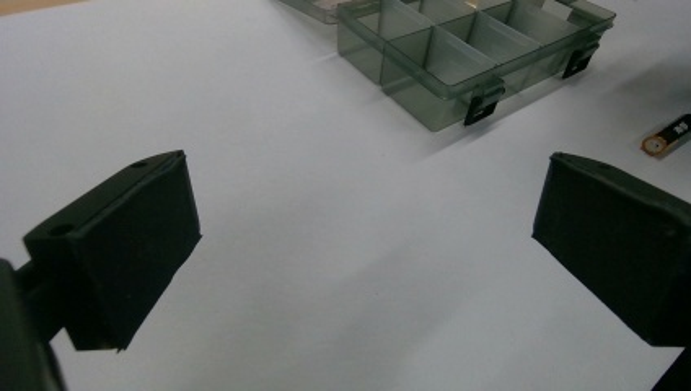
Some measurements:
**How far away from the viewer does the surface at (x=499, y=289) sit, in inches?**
About 7.1 inches

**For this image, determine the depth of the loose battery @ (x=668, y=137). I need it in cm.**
About 24.4 centimeters

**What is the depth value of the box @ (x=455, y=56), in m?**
About 0.257 meters

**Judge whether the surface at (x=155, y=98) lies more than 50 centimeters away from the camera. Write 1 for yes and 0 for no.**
0

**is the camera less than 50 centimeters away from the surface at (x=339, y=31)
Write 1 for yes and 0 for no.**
1

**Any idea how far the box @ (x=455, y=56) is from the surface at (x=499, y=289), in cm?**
About 16.8 centimeters

